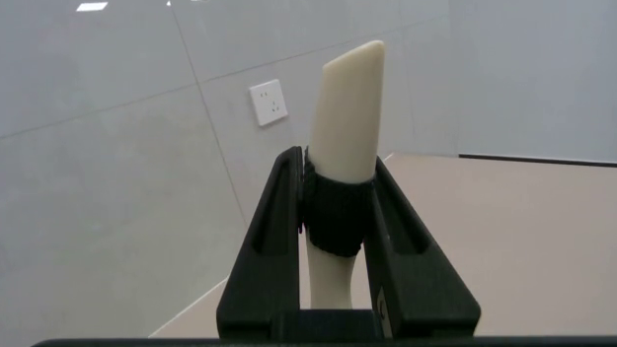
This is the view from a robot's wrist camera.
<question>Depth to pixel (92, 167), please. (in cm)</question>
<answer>~48.5 centimetres</answer>
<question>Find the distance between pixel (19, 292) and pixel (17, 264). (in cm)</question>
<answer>~4.0 centimetres</answer>
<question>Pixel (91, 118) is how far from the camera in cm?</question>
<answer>~47.3 centimetres</answer>
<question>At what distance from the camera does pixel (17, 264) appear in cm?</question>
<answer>~45.0 centimetres</answer>
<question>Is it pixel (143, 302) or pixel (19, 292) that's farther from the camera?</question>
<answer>Pixel (143, 302)</answer>
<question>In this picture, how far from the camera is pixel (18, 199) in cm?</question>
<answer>~43.8 centimetres</answer>
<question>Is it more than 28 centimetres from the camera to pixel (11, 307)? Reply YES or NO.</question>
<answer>YES</answer>
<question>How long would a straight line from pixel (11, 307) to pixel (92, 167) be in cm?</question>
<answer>~22.0 centimetres</answer>
